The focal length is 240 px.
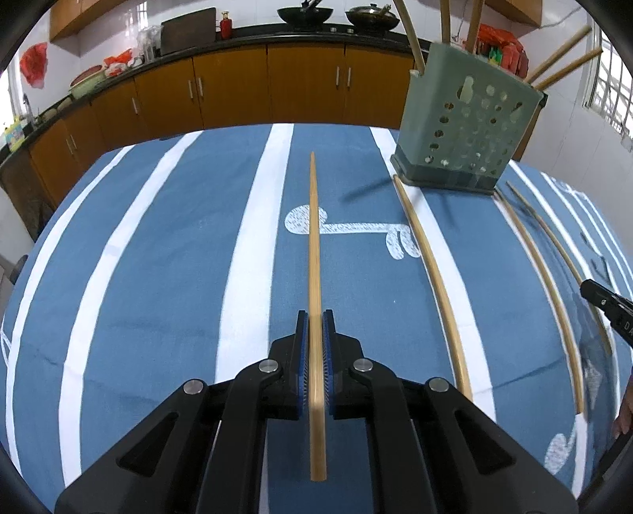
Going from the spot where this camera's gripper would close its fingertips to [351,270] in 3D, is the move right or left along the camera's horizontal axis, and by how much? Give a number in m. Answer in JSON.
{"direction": "right", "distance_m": 0.023}

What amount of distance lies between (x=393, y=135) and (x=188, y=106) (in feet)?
4.152

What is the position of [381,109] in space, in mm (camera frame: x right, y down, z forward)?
(373, -833, 1167)

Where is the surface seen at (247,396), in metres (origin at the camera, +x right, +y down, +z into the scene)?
(-0.020, 0.041, 0.061)

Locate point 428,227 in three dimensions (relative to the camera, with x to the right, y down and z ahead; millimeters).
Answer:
(95, -25, 189)

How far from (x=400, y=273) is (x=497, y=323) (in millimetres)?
85

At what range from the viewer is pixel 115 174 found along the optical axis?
0.236 meters

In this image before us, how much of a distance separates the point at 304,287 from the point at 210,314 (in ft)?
0.198

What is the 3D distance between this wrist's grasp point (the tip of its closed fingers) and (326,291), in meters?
0.024

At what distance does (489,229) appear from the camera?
195 millimetres

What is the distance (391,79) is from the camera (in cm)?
101.5

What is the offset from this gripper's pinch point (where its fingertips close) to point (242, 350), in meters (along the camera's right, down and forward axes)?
(-0.040, 0.017, -0.008)

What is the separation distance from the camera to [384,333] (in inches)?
5.22

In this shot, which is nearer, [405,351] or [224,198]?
[405,351]

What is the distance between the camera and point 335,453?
0.091 meters

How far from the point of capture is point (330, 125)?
30.4 cm

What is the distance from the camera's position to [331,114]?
118.5cm

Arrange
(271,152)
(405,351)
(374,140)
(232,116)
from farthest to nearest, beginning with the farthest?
(232,116)
(374,140)
(271,152)
(405,351)

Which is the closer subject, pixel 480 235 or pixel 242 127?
pixel 480 235

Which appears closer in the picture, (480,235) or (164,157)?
(480,235)

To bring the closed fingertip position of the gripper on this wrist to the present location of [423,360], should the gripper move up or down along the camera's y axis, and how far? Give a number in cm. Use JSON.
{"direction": "down", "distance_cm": 2.5}

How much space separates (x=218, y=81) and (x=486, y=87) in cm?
128.8

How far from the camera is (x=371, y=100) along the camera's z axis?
1.121 m

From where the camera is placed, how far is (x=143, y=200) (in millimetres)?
200

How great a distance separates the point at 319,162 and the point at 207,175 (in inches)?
4.60

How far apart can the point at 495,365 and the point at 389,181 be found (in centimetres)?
18.8

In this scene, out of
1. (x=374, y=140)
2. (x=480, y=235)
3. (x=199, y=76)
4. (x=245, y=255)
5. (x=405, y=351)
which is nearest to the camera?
(x=405, y=351)
